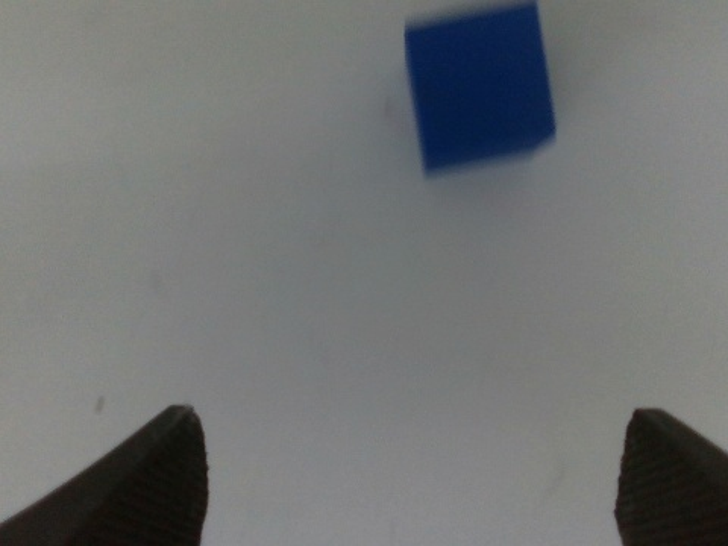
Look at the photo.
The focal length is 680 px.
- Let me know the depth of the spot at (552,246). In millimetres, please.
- The spot at (552,246) sits about 309 mm away.
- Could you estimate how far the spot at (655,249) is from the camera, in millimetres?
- Around 305 mm.
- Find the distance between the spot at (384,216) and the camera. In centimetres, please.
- Looks like 31.4 cm.
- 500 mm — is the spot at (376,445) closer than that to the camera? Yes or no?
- Yes
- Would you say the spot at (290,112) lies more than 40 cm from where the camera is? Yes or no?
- No
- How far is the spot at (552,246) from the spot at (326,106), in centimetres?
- Looks like 12.1 cm.
